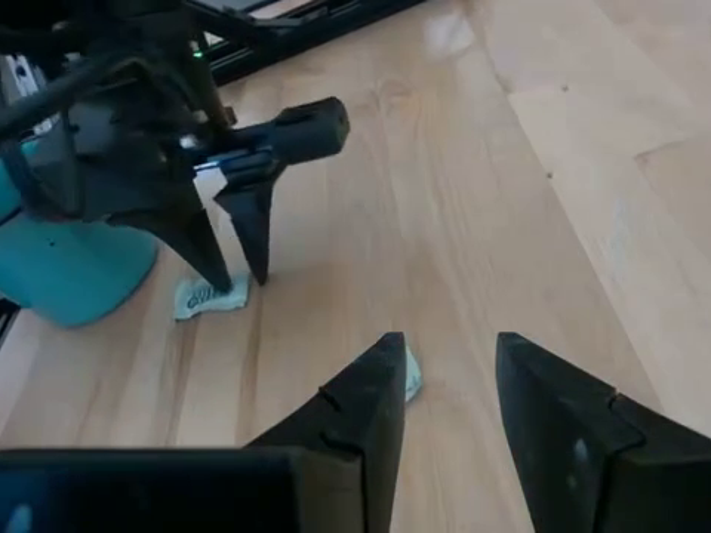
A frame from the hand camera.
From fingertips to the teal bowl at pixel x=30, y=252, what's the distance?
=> 291 mm
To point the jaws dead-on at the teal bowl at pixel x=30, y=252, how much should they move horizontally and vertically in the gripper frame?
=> 232 mm to the left, 34 mm down
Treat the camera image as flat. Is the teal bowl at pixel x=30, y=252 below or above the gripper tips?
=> above
